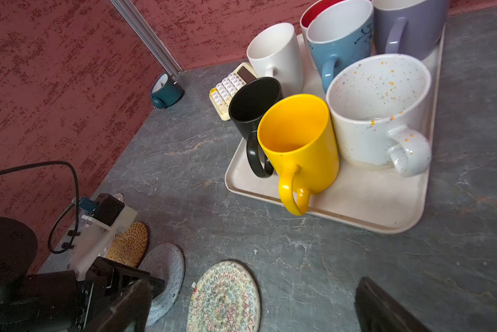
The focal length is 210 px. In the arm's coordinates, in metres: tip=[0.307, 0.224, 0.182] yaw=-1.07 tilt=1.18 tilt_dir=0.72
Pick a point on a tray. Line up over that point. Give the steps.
Tray: pixel (376, 201)
Going straight down, the gripper lands at: (325, 321)
Error right in the picture ≈ 0.084 m
Error up in the picture ≈ 0.104 m
Picture right, in the arm's axes = (cos(yaw), sin(yaw)) = (cos(-1.07), sin(-1.07)) = (0.480, -0.877)
Picture up, in the arm's axes = (-sin(yaw), cos(yaw)) = (0.877, 0.480)
Move = error right × picture right + error up × picture up = 0.084 × (0.480, -0.877) + 0.104 × (0.877, 0.480) = (0.132, -0.024) m
New position = tip + move = (0.307, 0.224) + (0.132, -0.024) = (0.439, 0.200) m
Length of the move = √(0.132² + (-0.024)²) = 0.134 m
Lined up to begin with (within 0.02 m)? 0.134 ≥ 0.02, so no
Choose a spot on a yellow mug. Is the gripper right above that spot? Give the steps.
Yellow mug: pixel (296, 133)
Going straight down, the gripper lands at: (325, 321)
Error right in the picture ≈ 0.019 m (measured in the arm's xy plane; from this camera angle, the point appears left of the landing spot)
Error up in the picture ≈ 0.193 m
Picture right, in the arm's axes = (cos(yaw), sin(yaw)) = (cos(-1.07), sin(-1.07)) = (0.480, -0.877)
Picture up, in the arm's axes = (-sin(yaw), cos(yaw)) = (0.877, 0.480)
Move = error right × picture right + error up × picture up = 0.019 × (0.480, -0.877) + 0.193 × (0.877, 0.480) = (0.178, 0.076) m
New position = tip + move = (0.307, 0.224) + (0.178, 0.076) = (0.485, 0.300) m
Length of the move = √(0.178² + 0.076²) = 0.194 m
Lined up (within 0.02 m)? 0.194 ≥ 0.02, so no
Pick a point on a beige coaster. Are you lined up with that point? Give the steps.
Beige coaster: pixel (223, 318)
Going straight down, the gripper lands at: (325, 321)
Error right in the picture ≈ -0.118 m
Error up in the picture ≈ 0.008 m
Picture right, in the arm's axes = (cos(yaw), sin(yaw)) = (cos(-1.07), sin(-1.07)) = (0.480, -0.877)
Picture up, in the arm's axes = (-sin(yaw), cos(yaw)) = (0.877, 0.480)
Move = error right × picture right + error up × picture up = -0.118 × (0.480, -0.877) + 0.008 × (0.877, 0.480) = (-0.050, 0.107) m
New position = tip + move = (0.307, 0.224) + (-0.050, 0.107) = (0.257, 0.331) m
Length of the move = √((-0.050)² + 0.107²) = 0.118 m
Lined up (within 0.02 m)? 0.118 ≥ 0.02, so no
